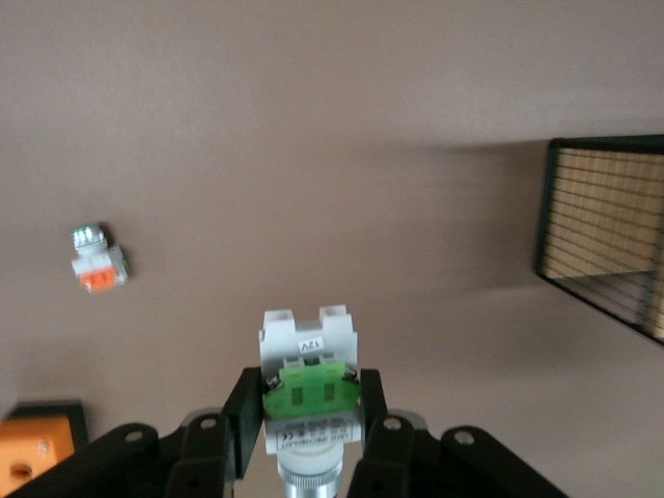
* **camera range to pixel x=203, y=51 (cm):** 36.9
* **range to the red button near x=310, y=389 (cm):** 14.6
* **the orange block near x=99, y=265 depth estimate (cm):** 38.9
* **pixel x=587, y=410 z distance from camera (cm):** 55.6
